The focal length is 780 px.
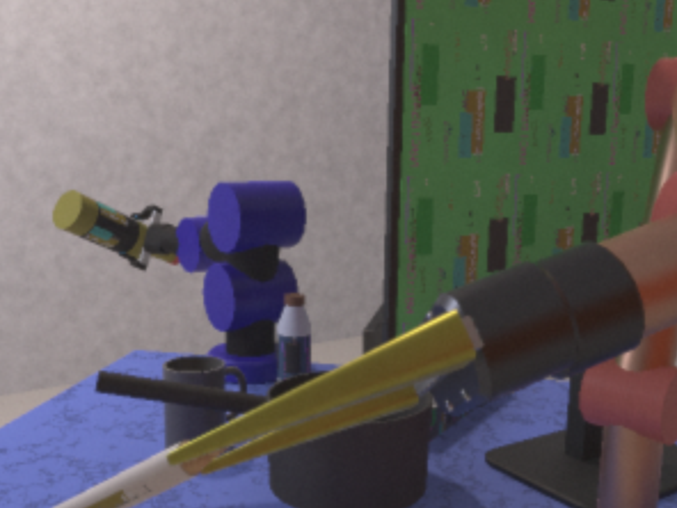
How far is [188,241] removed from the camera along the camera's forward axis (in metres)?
1.386

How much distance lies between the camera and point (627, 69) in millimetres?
777

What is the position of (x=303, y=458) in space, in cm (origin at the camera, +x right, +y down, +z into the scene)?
(-3.3, 19.5, 72.6)

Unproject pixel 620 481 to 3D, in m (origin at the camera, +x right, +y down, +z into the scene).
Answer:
(0.222, 0.179, 0.603)

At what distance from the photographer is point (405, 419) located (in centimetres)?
72.6

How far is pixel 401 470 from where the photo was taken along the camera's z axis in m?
0.732

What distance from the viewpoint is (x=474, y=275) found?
2.305 ft

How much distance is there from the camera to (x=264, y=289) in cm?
111.9

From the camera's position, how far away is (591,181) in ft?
2.528

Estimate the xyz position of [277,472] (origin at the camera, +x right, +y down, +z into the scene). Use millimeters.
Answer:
(-60, 216, 756)

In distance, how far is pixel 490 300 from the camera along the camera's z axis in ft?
0.948

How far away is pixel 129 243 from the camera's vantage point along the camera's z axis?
151.6cm
